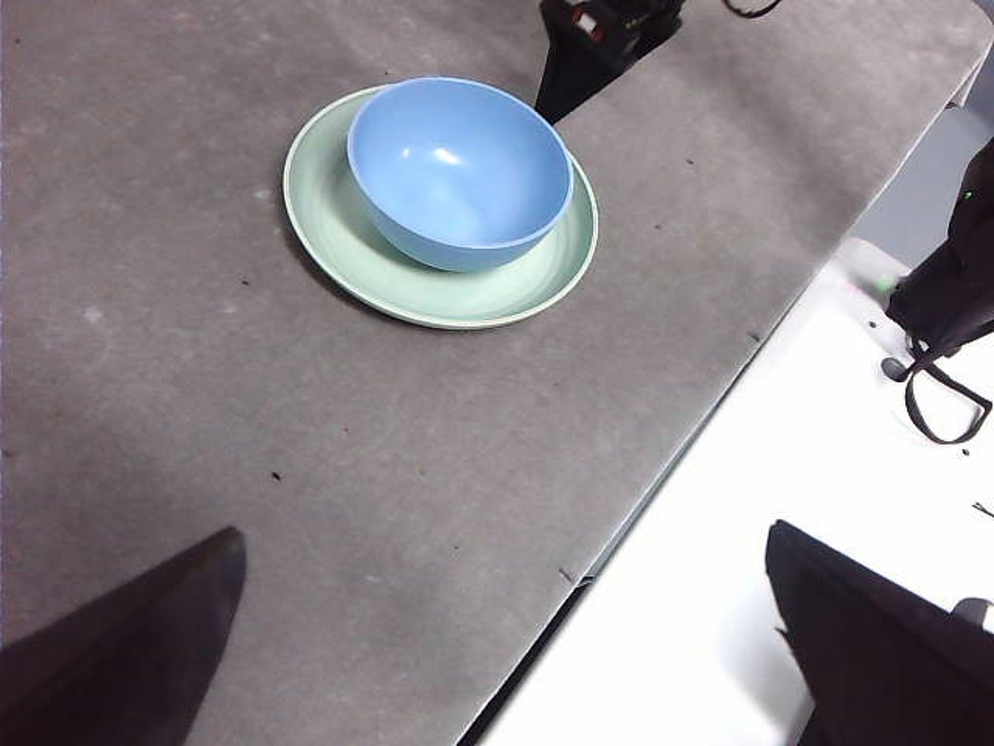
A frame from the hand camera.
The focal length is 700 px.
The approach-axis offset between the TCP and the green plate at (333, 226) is 33.7 centimetres.
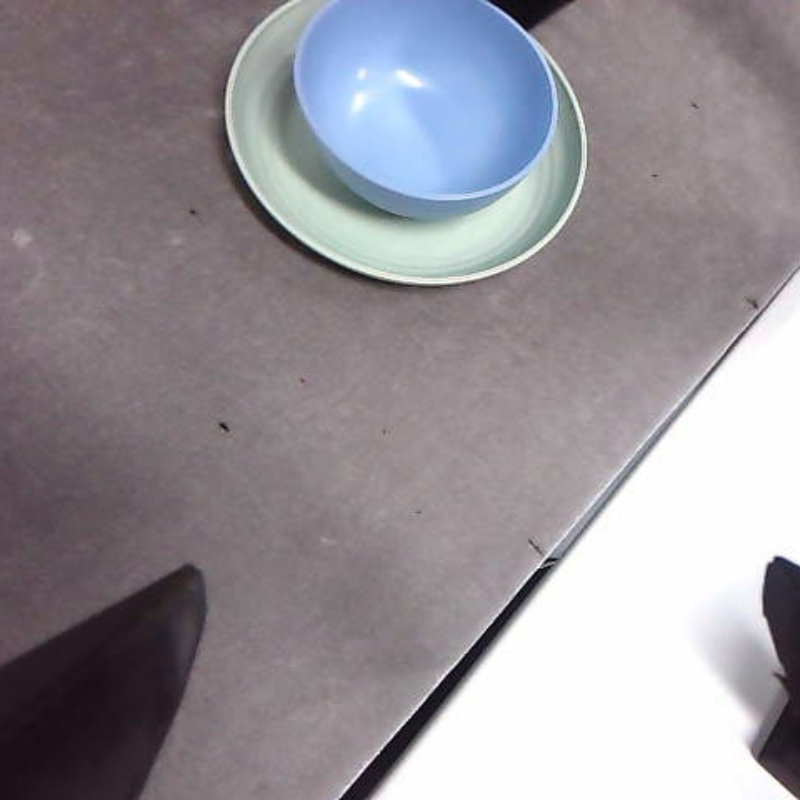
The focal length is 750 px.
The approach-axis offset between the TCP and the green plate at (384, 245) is 30.9 centimetres.
